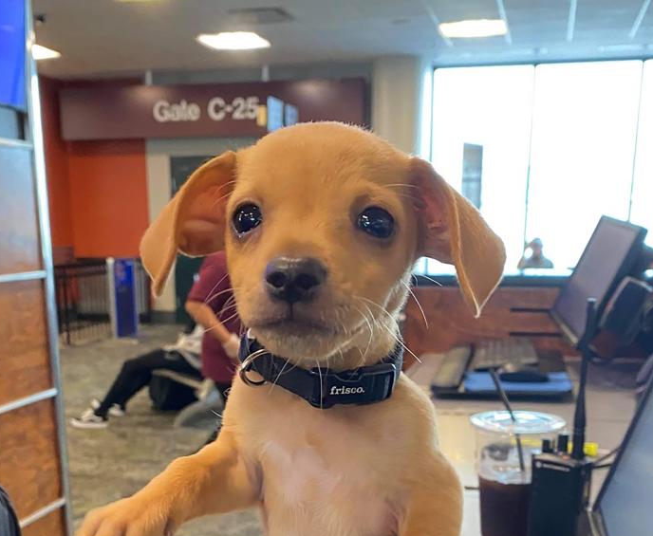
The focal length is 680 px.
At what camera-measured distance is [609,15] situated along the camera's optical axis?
6443 mm

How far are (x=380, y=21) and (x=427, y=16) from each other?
0.46 metres

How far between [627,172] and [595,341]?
6.92 m

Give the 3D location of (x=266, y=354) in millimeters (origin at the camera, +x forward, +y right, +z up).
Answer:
(691, -62, -89)

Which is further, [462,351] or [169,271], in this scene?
[462,351]

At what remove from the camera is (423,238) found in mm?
764

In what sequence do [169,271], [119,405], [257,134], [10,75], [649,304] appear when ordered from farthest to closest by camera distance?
[257,134] > [119,405] > [10,75] > [649,304] > [169,271]

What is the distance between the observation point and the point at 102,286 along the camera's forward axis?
8944mm

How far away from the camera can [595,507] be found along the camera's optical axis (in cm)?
113

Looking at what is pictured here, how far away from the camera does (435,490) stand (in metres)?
0.65

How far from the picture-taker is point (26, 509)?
2.37m

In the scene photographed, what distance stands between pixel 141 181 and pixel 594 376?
8027 millimetres

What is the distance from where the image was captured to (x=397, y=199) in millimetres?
705

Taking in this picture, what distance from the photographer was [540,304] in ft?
8.37

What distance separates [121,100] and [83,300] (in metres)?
2.73

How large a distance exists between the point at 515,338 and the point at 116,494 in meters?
2.18

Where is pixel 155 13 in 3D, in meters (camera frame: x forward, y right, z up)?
(6.08, -1.54, 2.29)

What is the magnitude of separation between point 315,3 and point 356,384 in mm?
5749

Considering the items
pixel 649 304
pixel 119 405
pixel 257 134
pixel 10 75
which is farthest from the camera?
pixel 257 134

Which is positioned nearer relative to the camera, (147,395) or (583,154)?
(147,395)

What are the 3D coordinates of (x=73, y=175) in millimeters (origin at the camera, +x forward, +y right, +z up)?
(9585, -3630, 1321)

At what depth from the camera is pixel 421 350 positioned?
8.79ft

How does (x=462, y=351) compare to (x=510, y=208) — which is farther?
(x=510, y=208)
